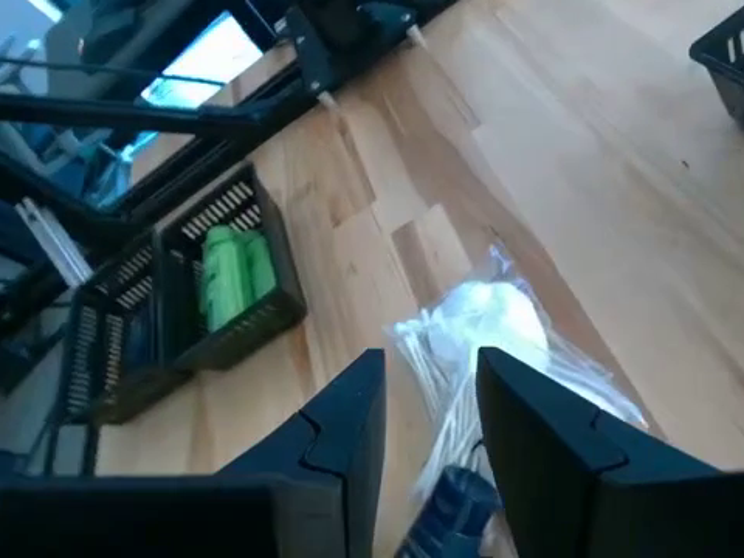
i need the depth for the packet near [489, 324]
26.8 centimetres
The packet near [489, 324] - right of the hand or not?
yes
